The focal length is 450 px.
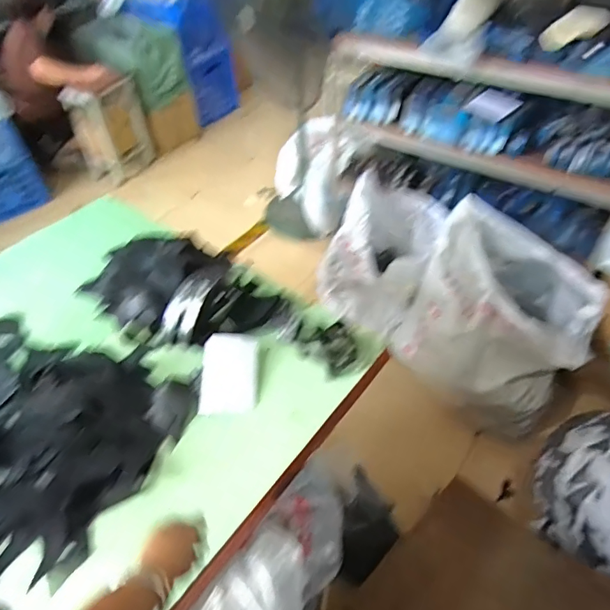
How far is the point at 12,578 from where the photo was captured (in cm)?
68.4

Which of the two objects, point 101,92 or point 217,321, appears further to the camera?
point 101,92

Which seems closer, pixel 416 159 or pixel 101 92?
pixel 416 159

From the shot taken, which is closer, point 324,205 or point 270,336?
point 270,336

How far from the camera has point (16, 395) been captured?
34.17 inches

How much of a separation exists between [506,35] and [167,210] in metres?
2.045

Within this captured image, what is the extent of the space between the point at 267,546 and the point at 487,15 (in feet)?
4.893

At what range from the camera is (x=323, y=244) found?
7.022ft

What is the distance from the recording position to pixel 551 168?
1.411 meters

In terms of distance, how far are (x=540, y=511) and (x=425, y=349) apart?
23.15 inches

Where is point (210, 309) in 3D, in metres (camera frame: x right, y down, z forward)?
(-0.218, 0.010, 1.034)

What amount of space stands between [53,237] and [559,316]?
5.172ft

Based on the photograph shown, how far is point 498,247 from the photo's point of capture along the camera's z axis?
5.094ft

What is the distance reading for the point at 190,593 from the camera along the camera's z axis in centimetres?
68.7

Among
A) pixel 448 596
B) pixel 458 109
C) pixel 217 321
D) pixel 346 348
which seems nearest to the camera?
pixel 346 348

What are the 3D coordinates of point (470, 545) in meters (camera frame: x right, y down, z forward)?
(0.449, 0.653, 1.211)

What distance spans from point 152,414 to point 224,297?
1.031 ft

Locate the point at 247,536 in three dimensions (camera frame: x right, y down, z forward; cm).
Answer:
(-9.7, 38.9, 75.0)

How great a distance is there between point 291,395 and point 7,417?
522 millimetres

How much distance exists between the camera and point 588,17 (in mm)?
1200

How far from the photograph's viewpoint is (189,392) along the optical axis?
2.921ft

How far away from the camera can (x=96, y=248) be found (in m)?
1.303

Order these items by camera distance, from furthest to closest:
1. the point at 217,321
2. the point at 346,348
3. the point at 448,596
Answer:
the point at 448,596 > the point at 217,321 > the point at 346,348
